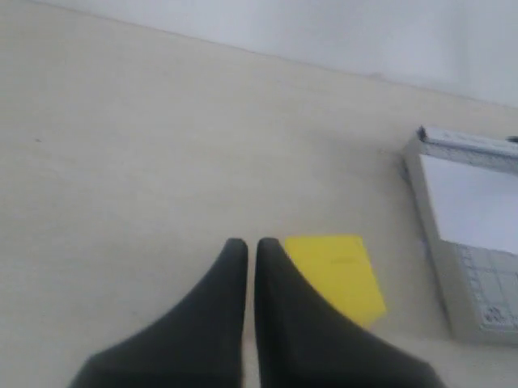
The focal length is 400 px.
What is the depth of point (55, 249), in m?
0.32
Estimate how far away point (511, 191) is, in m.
0.42
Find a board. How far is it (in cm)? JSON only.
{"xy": [453, 276], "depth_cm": 34.5}
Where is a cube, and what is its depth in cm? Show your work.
Pixel: (340, 271)
Endpoints: (315, 235), (381, 315)
Size in the image = √((381 - 315)² + (315 - 235)²) = 104 px
Actual size ≈ 7.0 cm
Distance from the camera = focal length × actual size / size in the image = 400 × 7.0 / 104 = 26.9 cm
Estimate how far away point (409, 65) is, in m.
0.54
